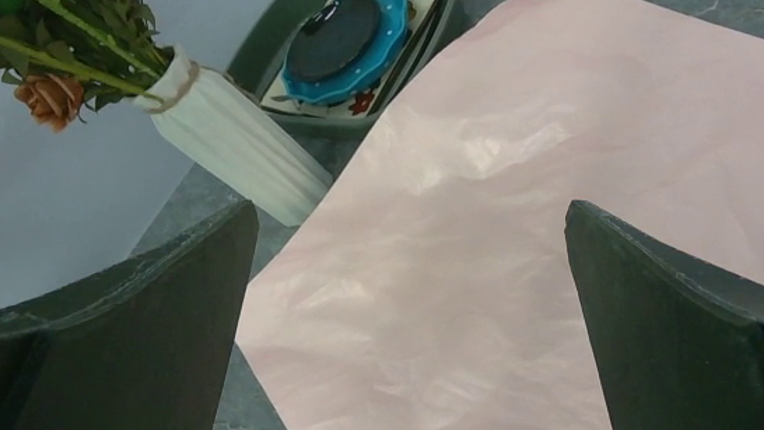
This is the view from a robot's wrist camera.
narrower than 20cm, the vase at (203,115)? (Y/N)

Y.

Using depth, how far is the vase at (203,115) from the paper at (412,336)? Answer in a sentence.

The distance is about 27.7cm.

